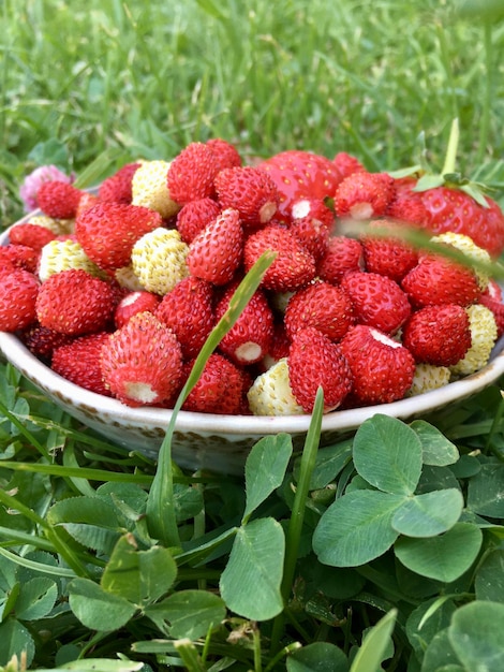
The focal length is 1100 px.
> Depth of the green leaf at [255, 570] from the viewer? (in meters)
0.190 m
> Depth of the ripe red strawberry at [143, 362] from the viewer? (in meters)
0.220 m
> Depth of point [198, 198] from the viewer? (in meters)
0.261 m
> Depth of point [191, 510] from the viewer? (in meters)
0.224 m
> Depth of point [499, 575] from the viewer? (in meters)
0.202 m
